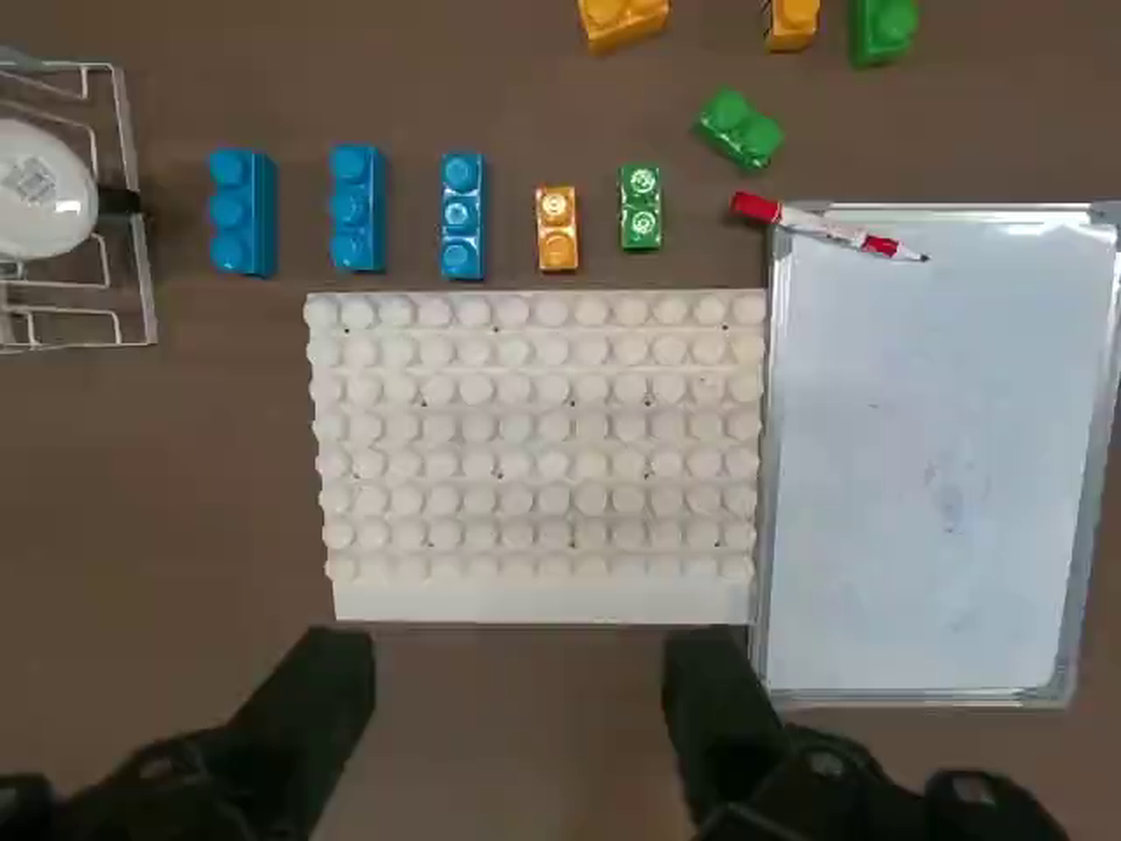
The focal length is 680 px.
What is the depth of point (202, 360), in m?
0.60
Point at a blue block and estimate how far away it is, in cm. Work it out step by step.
Location: (351, 211)
Opposite edges: (358, 146), (358, 270)
Apparent size = 270 - 146 = 124 px
Actual size: about 9.2 cm
Depth = focal length * actual size / apparent size = 680 * 9.2 / 124 = 50.5 cm
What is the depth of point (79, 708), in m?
0.67
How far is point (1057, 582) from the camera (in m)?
0.59
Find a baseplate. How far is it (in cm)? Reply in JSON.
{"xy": [533, 447], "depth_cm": 56.9}
